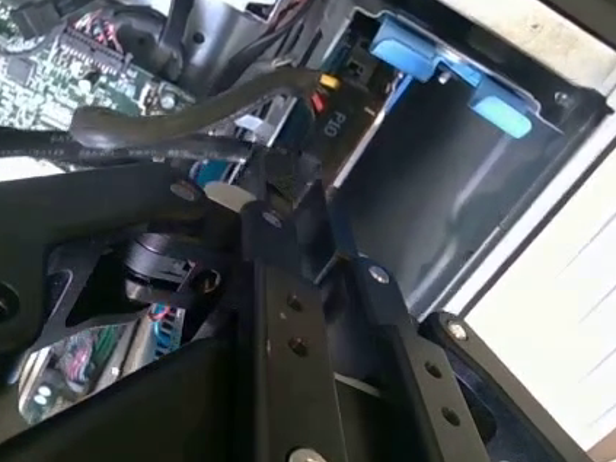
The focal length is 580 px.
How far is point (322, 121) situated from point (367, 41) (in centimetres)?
2.4

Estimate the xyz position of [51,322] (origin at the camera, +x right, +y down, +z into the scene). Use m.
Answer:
(-0.040, 0.014, 0.087)

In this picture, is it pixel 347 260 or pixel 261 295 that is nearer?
pixel 261 295

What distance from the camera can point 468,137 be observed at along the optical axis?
217 mm

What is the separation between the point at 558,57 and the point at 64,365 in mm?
254

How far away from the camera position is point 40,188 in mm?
88

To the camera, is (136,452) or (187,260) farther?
(187,260)

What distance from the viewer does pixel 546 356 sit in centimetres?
41.0

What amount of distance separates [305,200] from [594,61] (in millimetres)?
76

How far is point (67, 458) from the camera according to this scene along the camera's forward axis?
6.0cm

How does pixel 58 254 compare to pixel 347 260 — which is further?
pixel 347 260

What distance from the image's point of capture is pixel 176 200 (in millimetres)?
105

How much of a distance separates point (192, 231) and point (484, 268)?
0.098m

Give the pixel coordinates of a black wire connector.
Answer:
(312, 111)

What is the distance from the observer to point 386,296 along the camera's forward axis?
11.5 cm

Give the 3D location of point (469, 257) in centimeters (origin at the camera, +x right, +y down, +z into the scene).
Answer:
(4.9, 0.8, 18.0)

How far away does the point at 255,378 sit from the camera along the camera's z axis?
7.5 centimetres

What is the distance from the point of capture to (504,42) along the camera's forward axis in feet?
0.473
